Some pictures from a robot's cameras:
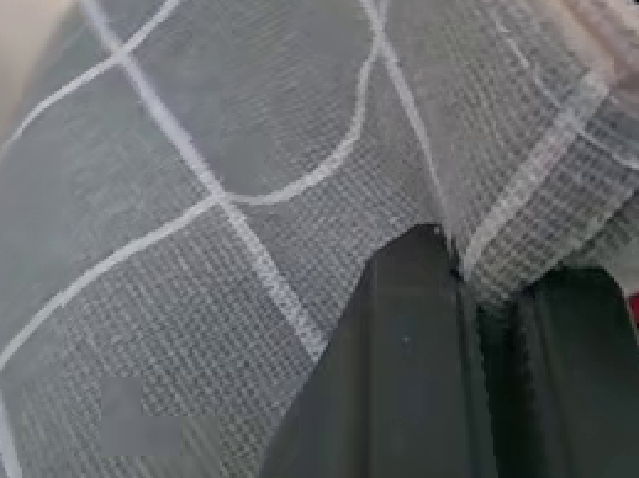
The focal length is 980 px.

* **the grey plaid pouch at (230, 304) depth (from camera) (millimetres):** 112
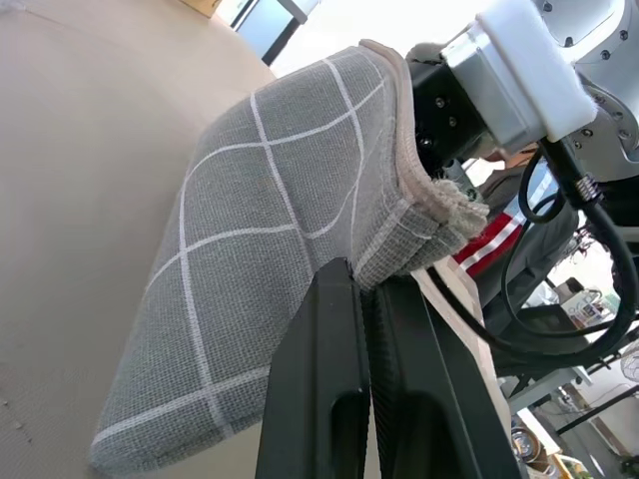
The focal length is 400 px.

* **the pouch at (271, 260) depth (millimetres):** 112
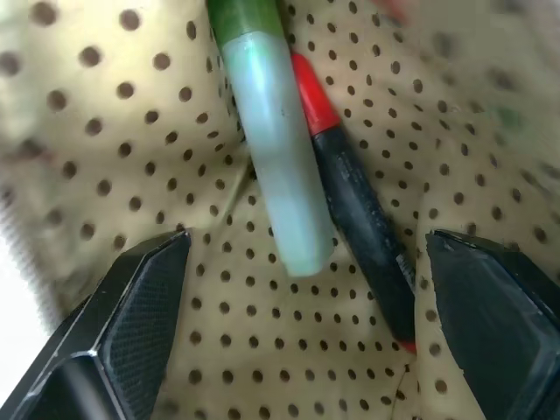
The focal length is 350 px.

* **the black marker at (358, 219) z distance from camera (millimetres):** 115
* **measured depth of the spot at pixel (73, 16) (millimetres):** 64
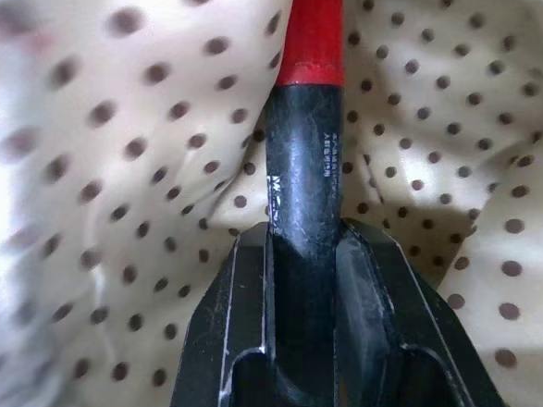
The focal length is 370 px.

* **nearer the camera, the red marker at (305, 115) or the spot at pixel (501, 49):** red marker at (305, 115)
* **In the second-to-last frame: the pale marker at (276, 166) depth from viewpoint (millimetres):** 115
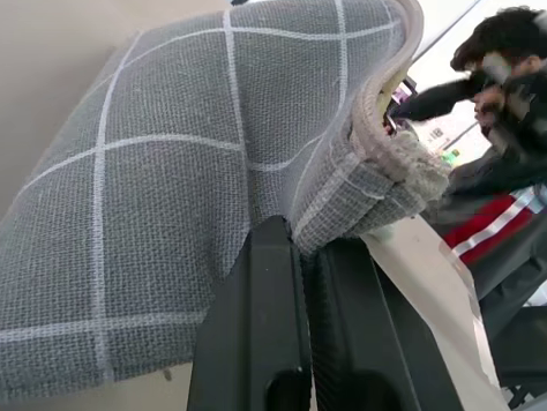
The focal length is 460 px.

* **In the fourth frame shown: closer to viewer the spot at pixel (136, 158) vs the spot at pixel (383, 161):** spot at pixel (136, 158)
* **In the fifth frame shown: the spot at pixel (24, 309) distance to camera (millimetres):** 83
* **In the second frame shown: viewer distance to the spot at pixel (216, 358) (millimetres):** 93
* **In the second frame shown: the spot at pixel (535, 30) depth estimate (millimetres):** 102
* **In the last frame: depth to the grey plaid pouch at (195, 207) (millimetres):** 100
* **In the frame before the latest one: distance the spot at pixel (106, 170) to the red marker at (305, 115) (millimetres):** 44
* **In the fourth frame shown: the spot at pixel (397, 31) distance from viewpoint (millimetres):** 114
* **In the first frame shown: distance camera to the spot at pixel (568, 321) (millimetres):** 75
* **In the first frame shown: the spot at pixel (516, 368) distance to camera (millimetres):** 75
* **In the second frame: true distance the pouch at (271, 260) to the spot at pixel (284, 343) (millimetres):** 47
